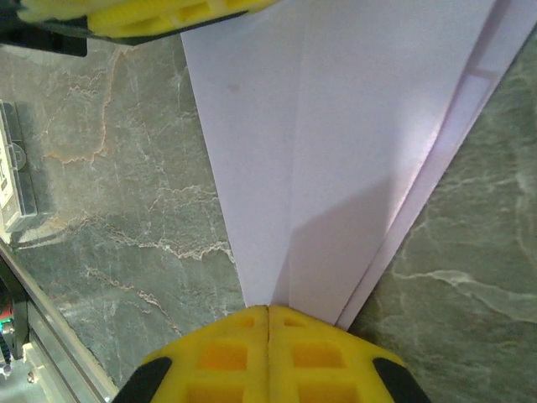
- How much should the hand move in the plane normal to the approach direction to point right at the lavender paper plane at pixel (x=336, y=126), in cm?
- Right 1.4 centimetres and up 5.4 centimetres
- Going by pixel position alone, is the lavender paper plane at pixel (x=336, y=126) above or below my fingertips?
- Above
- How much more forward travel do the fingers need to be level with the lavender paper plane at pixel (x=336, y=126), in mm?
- 7 millimetres
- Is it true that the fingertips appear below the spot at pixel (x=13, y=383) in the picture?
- No
